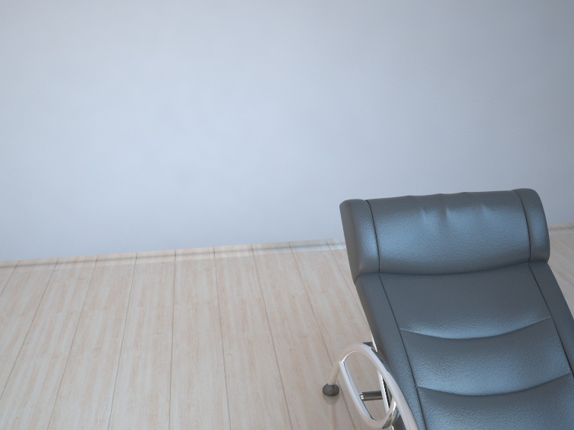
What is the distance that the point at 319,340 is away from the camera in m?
3.38

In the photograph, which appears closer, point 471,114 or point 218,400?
point 218,400

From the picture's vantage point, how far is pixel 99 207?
4137 millimetres

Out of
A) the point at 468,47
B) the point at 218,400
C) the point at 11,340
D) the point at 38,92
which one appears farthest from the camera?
the point at 468,47

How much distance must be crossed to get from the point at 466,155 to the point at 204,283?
6.09 ft

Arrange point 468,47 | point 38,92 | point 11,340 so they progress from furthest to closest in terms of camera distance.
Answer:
point 468,47, point 38,92, point 11,340

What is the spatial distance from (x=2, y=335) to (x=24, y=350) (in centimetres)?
22

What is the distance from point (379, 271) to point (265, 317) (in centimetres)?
128

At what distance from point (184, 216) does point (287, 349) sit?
130cm

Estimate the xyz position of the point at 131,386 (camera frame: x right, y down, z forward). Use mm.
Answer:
(-701, 773, 3039)

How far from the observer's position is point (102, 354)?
129 inches

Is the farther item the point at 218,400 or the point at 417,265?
the point at 218,400

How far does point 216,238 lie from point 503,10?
2.24m

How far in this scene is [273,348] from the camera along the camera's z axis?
3317mm

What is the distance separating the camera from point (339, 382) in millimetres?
3059

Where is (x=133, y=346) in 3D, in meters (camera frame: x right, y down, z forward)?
(-0.76, 0.65, 3.34)

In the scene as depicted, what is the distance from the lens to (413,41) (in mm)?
4033

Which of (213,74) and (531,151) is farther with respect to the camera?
(531,151)

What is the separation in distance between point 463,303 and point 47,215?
2721 millimetres

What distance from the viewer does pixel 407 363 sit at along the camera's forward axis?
2207 mm

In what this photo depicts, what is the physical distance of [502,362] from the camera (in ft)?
7.47

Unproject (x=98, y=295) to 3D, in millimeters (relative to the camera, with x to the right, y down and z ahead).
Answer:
(-1082, 461, 3836)

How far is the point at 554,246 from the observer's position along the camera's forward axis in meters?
4.38
